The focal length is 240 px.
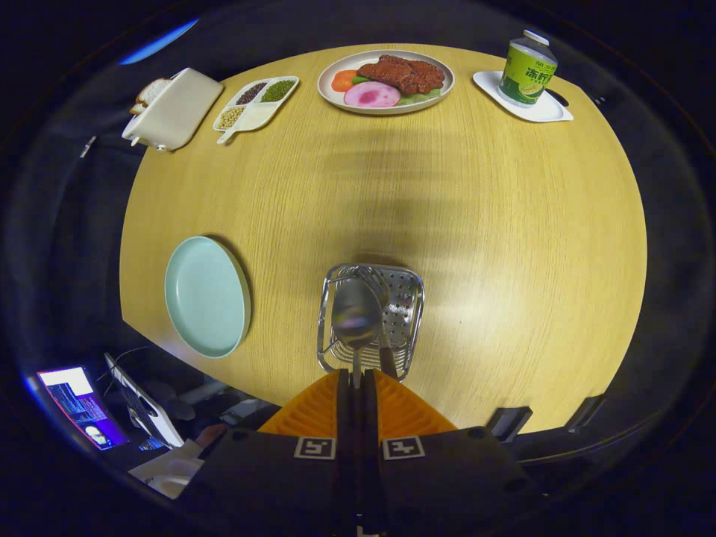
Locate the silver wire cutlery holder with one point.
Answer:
(400, 318)

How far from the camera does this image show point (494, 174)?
23.3 cm

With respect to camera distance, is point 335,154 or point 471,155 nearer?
point 471,155

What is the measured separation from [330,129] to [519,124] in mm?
263

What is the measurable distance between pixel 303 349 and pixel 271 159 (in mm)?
305

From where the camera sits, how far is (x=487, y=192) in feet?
0.772

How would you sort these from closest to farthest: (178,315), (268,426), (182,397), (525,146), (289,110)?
(268,426) < (525,146) < (289,110) < (178,315) < (182,397)

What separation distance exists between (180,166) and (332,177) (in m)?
0.365

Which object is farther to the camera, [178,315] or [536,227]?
[178,315]

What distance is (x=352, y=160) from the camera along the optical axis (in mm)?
275

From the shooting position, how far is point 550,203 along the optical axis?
0.214 m

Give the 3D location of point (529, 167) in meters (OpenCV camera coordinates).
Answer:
(0.208, -0.145, 0.220)

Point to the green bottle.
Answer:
(527, 69)

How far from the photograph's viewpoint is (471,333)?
0.779 feet

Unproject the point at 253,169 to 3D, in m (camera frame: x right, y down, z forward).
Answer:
(-0.153, -0.169, 0.311)

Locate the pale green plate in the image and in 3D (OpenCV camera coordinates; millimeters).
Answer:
[206, 295], at (-234, 46, 325)

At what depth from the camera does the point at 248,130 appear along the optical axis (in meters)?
0.305

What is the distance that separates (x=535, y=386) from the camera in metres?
0.211

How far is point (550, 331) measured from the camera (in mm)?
212

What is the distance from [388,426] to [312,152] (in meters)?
0.336
